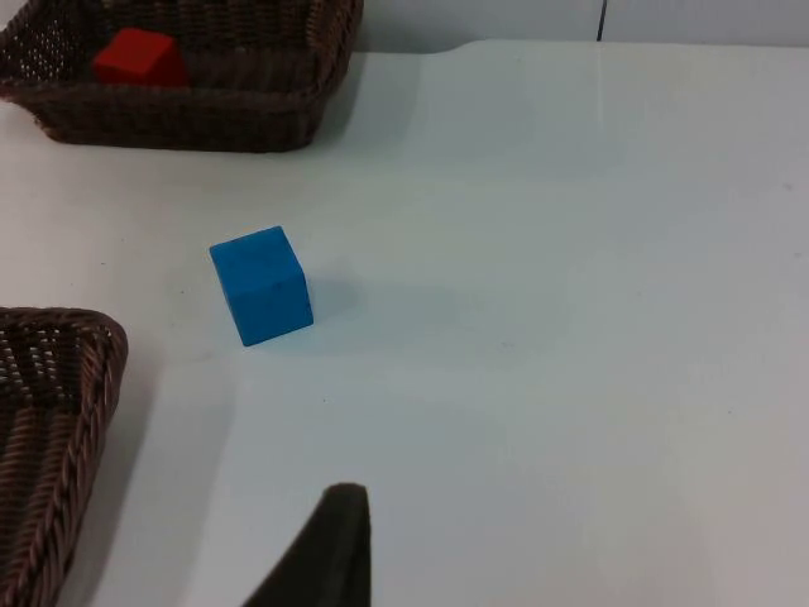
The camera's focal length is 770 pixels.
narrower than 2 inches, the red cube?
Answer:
No
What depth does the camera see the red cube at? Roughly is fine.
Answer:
Seen from the camera, the red cube lies at a depth of 24 inches.
